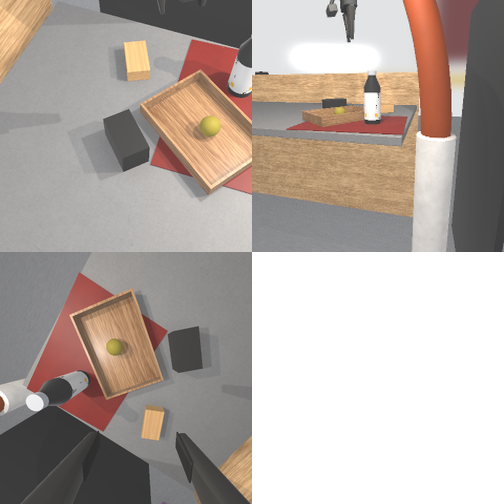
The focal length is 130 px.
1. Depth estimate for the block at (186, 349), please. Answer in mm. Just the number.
296
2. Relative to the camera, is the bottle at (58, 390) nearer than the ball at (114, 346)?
Yes
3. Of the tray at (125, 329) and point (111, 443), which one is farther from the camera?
point (111, 443)
